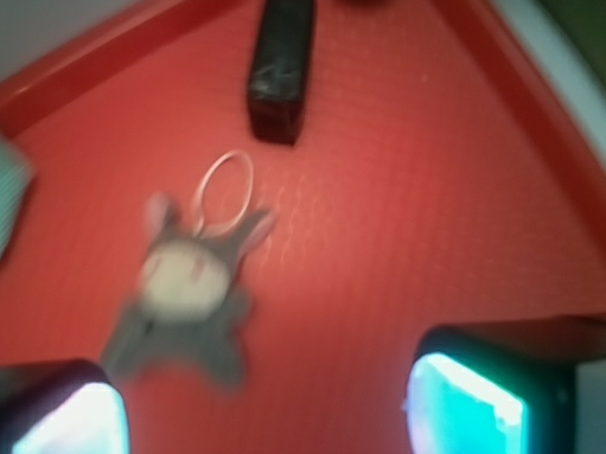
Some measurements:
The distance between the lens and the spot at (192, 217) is 181 mm.
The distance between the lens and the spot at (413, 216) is 190 mm.
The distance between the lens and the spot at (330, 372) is 177 mm.
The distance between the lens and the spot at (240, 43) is 196 mm.
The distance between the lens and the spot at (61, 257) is 173 mm.
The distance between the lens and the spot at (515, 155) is 199 mm.
